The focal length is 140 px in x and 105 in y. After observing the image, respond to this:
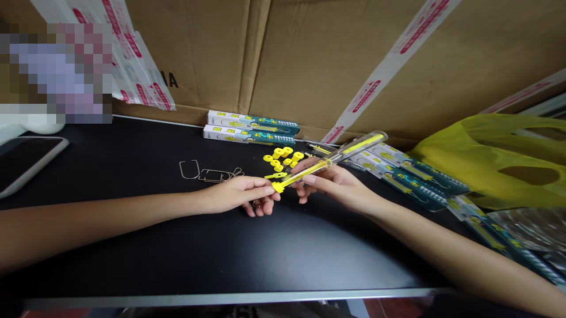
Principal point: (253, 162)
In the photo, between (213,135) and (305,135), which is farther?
(305,135)

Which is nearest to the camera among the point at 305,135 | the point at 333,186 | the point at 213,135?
the point at 333,186

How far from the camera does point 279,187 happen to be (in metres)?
0.206

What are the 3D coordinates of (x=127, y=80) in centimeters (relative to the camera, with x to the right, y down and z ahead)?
(-24.8, -21.3, 28.3)

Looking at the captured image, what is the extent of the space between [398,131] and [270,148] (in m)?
0.356

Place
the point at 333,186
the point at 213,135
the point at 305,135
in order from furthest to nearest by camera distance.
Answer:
1. the point at 305,135
2. the point at 213,135
3. the point at 333,186

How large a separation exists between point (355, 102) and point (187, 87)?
36.5cm

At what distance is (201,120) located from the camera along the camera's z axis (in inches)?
14.67

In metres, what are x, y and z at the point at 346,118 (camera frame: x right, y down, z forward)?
(0.229, -0.145, 0.359)

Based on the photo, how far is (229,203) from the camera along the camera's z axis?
18.1cm

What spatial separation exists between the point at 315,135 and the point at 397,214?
298 millimetres

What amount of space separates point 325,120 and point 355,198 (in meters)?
0.281

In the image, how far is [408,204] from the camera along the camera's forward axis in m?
0.332

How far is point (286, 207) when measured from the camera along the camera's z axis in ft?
0.824

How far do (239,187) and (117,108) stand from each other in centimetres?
39.4

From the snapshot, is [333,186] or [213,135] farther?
[213,135]

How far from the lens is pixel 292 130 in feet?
1.191

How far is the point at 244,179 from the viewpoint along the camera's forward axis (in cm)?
20.5

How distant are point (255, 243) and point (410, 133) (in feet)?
1.772

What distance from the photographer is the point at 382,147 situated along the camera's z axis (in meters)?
0.364

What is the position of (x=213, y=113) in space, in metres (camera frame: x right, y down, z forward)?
(-0.092, -0.147, 0.330)

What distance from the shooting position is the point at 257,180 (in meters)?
0.213
